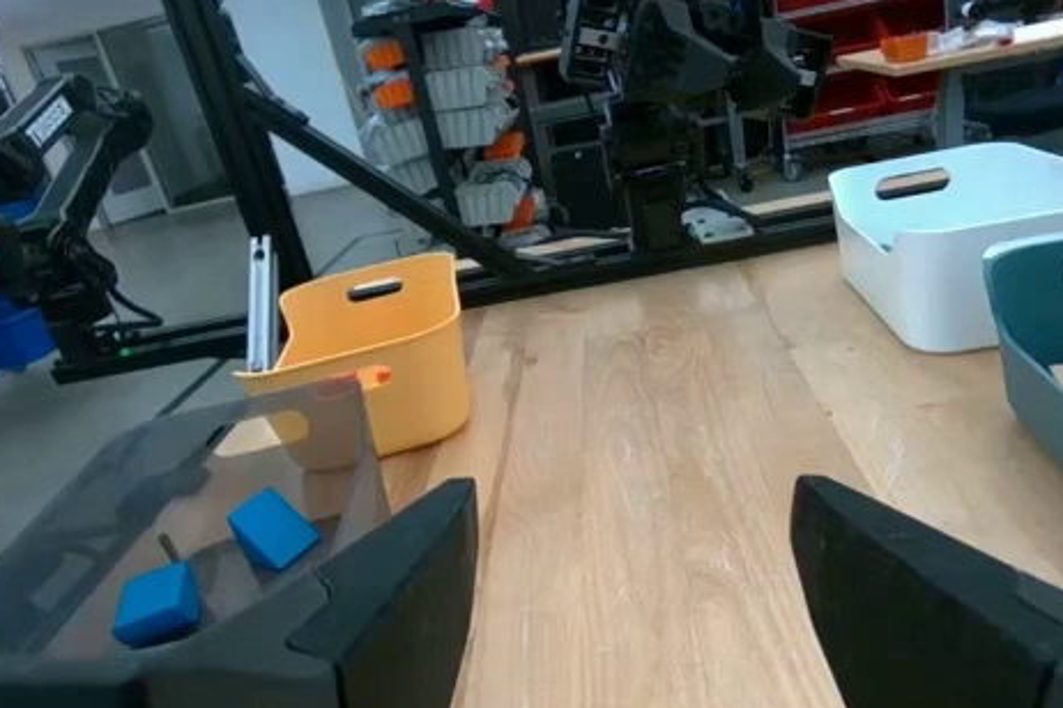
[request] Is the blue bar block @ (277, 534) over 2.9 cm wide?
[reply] Yes.
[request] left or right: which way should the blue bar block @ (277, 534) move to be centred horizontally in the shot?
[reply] Right.
